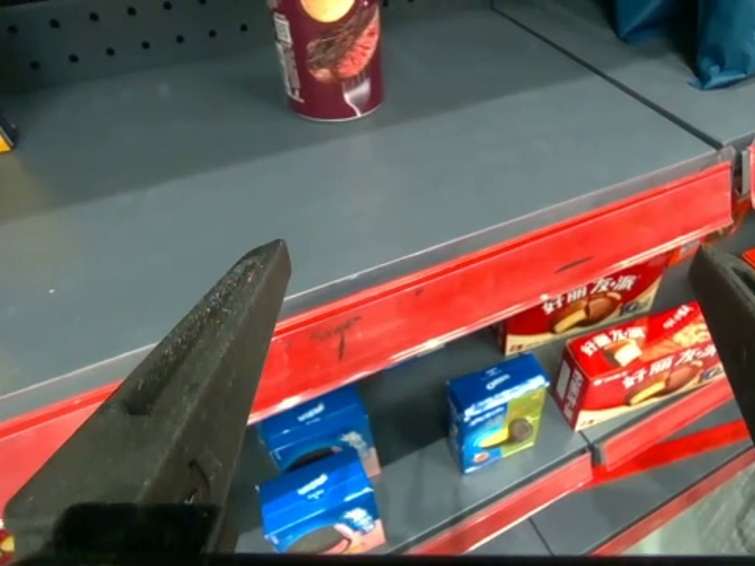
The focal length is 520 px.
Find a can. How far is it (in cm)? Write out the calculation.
Location: (326, 29)
Edges: (280, 61), (379, 58)
Apparent size = √((379 - 280)² + (61 - 58)²) = 99 px
Actual size ≈ 5.6 cm
Depth = focal length · actual size / apparent size = 520 · 5.6 / 99 = 29.4 cm
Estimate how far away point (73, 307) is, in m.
0.220
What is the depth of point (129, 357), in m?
0.202
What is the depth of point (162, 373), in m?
0.086
